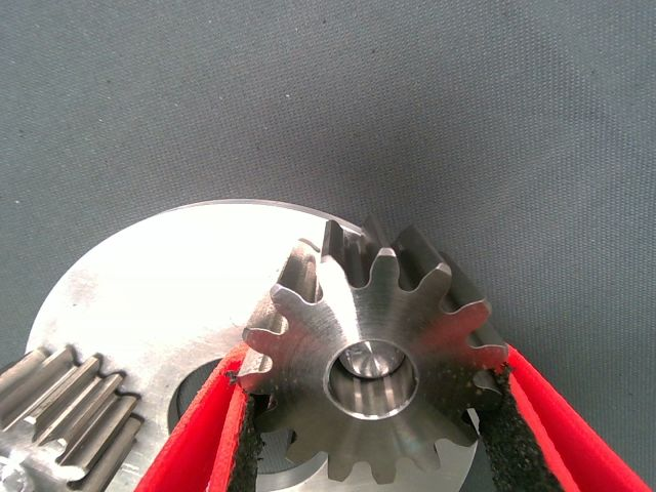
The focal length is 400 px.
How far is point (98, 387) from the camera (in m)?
0.110
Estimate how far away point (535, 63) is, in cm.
9.8
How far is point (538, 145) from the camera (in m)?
0.103
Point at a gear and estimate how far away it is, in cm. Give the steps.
Position in the image: (379, 345)
Edges: (318, 451), (439, 255)
Size in the image = √((439 - 318)² + (451 - 255)²) = 230 px
Real size ≈ 4.4 cm
Depth = focal length × real size / size in the image = 400 × 4.4 / 230 = 7.7 cm
